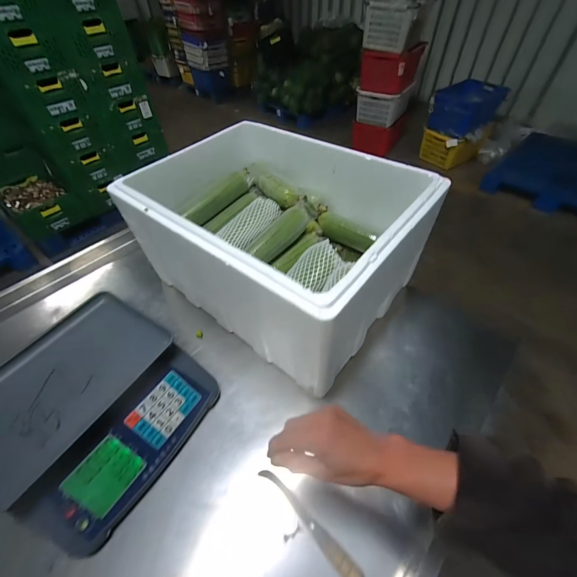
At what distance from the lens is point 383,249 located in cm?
45.5

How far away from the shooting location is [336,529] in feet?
1.581

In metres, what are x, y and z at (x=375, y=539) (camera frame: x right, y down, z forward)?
(0.145, 0.419, 0.475)

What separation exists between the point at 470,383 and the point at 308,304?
18.11 inches

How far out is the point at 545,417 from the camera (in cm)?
147.2

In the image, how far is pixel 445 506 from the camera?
0.924 feet

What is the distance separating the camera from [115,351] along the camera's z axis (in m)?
0.541

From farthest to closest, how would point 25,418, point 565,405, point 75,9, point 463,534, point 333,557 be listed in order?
point 75,9
point 565,405
point 25,418
point 333,557
point 463,534

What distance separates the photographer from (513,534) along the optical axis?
0.805 ft

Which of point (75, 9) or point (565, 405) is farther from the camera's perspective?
point (75, 9)

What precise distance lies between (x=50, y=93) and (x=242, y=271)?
2344 millimetres

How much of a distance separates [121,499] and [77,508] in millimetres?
59

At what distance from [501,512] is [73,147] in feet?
8.956

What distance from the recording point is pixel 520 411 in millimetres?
1527

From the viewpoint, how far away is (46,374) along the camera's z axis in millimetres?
528

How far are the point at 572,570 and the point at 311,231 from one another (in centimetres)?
68.0

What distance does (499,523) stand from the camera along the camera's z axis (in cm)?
25.2

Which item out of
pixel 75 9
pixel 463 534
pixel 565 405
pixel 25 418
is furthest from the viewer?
pixel 75 9

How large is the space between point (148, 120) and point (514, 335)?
9.942 ft

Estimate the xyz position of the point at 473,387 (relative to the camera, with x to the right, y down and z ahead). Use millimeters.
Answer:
(388, 207, 598)

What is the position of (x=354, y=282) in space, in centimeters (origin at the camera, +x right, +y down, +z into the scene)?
(9.6, -0.9, 41.5)

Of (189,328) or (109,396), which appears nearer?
(109,396)

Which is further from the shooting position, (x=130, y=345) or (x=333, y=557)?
(x=130, y=345)
